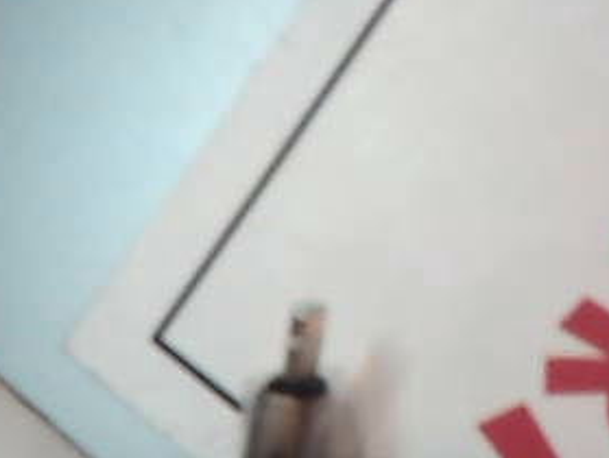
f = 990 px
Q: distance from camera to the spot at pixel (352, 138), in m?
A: Approximately 0.105 m.
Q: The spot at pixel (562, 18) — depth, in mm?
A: Approximately 102 mm.
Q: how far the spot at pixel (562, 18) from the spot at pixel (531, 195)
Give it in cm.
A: Approximately 1.8 cm.
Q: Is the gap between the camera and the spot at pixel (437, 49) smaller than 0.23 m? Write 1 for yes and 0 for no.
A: 1
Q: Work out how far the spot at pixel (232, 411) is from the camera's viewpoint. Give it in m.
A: Approximately 0.100 m.
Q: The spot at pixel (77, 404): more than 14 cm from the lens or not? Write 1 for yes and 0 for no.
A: 0
